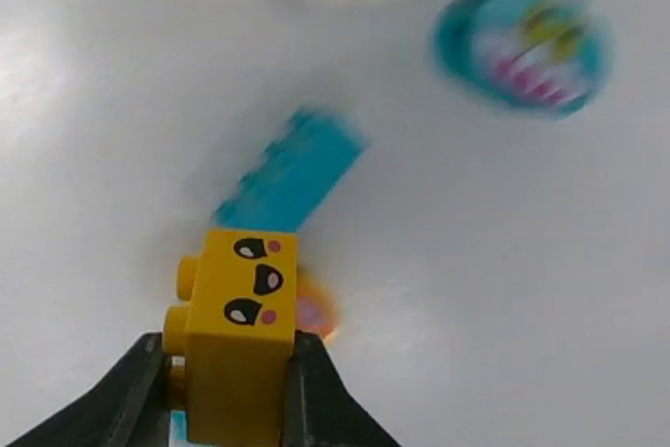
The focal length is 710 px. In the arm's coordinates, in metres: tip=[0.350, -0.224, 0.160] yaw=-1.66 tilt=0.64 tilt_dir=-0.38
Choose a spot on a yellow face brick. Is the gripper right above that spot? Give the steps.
Yellow face brick: pixel (239, 343)
Going straight down, the gripper lands at: (210, 352)
Gap right in the picture ≈ 0.003 m
Gap up in the picture ≈ 0.008 m
Picture right, in the arm's axes = (cos(yaw), sin(yaw)) = (cos(-1.66), sin(-1.66)) = (-0.089, -0.996)
Picture up, in the arm's axes = (-sin(yaw), cos(yaw)) = (0.996, -0.089)
Move = gap right × picture right + gap up × picture up = 0.003 × (-0.089, -0.996) + 0.008 × (0.996, -0.089) = (0.008, -0.004) m
New position = tip + move = (0.350, -0.224) + (0.008, -0.004) = (0.358, -0.228) m
Distance to move = √(0.008² + (-0.004)²) = 0.009 m
Lined up (within 0.02 m)? 0.009 < 0.02, so yes
